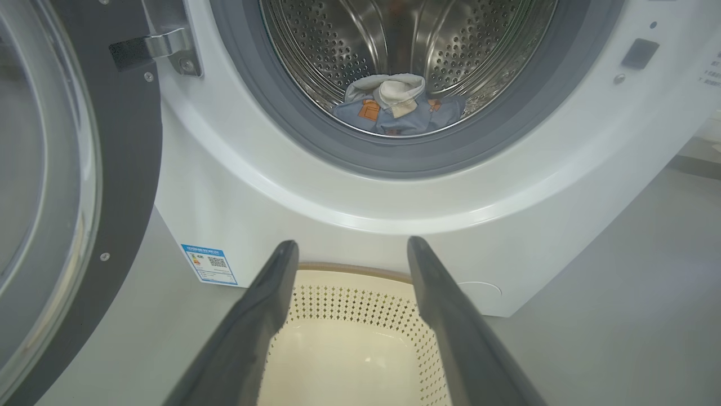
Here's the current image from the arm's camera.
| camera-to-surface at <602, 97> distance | 234 mm |
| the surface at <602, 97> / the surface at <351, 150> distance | 233 mm |
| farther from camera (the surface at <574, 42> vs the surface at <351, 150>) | the surface at <351, 150> |
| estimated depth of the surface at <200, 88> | 252 mm |
